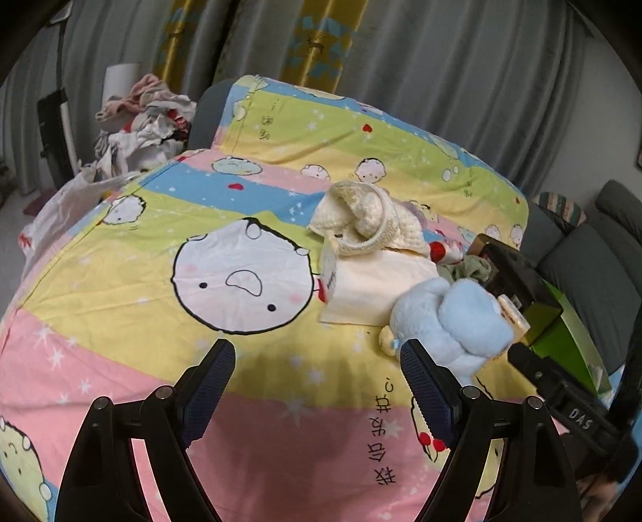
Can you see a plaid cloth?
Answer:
No.
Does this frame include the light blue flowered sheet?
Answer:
No.
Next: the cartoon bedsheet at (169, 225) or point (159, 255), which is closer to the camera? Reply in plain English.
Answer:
Point (159, 255), I think.
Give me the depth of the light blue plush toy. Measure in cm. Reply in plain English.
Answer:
Depth: 16.4 cm.
